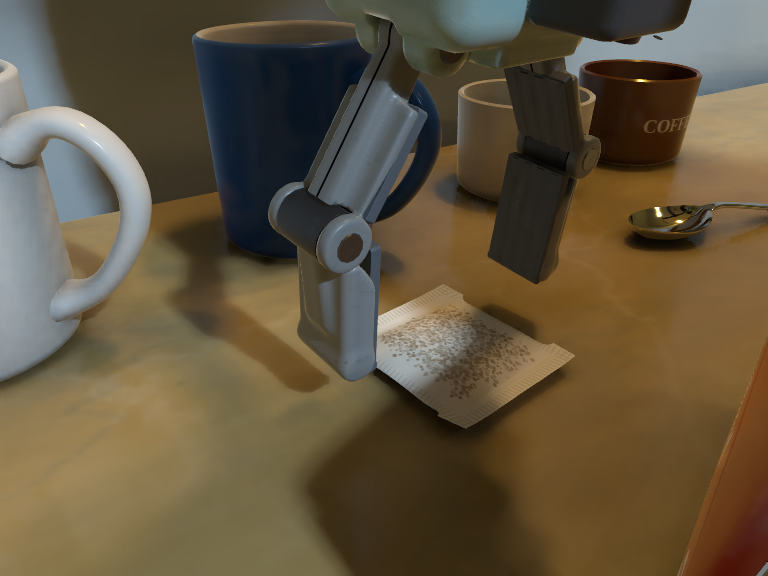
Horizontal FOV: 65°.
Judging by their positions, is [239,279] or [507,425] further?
[239,279]

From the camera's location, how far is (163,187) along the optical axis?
0.398m

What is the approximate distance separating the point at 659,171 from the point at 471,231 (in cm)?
16.2

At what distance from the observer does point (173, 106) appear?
379 millimetres

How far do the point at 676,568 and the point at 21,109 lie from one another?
0.751 feet

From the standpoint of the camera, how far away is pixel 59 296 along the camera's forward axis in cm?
21.2

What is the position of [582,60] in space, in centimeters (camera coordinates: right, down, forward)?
(17.4, -19.9, 52.5)

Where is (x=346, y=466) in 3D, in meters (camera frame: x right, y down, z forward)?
(-0.011, 0.051, 0.172)

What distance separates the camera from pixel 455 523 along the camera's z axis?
15.6cm

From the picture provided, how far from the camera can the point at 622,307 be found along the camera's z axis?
0.246 meters

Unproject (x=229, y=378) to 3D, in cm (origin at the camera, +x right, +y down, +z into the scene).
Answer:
(-5.3, 3.1, 20.7)

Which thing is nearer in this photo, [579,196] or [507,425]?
[507,425]

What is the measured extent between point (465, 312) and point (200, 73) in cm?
15.0

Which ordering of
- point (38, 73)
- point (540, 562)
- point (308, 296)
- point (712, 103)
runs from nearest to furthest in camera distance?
point (540, 562) < point (308, 296) < point (38, 73) < point (712, 103)

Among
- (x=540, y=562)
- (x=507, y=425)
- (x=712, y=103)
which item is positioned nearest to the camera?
(x=540, y=562)

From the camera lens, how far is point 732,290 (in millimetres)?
258

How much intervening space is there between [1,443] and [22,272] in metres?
0.054

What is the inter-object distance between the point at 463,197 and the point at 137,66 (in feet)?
0.689

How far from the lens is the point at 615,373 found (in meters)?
0.209

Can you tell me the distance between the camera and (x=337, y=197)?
0.146 m

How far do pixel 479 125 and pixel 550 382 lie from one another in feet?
0.558

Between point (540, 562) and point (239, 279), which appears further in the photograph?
point (239, 279)

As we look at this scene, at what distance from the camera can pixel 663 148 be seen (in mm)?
388
